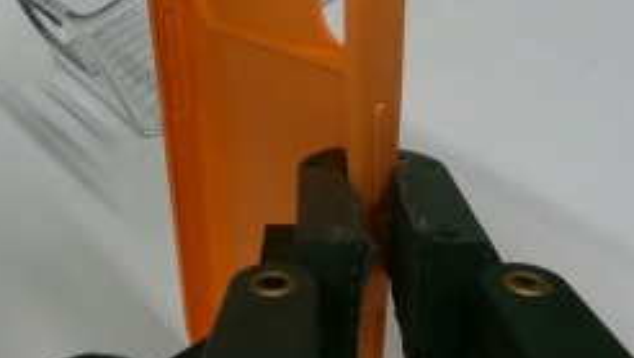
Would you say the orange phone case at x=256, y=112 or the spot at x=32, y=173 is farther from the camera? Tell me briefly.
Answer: It would be the spot at x=32, y=173.
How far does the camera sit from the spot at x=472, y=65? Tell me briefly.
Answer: I'd estimate 0.272 m.
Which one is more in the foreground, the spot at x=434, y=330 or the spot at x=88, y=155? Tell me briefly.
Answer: It looks like the spot at x=434, y=330 is nearer.
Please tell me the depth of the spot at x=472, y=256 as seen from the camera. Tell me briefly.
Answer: Looks like 0.073 m.
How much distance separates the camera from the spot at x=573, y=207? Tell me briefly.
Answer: The camera is 0.222 m from the spot at x=573, y=207.
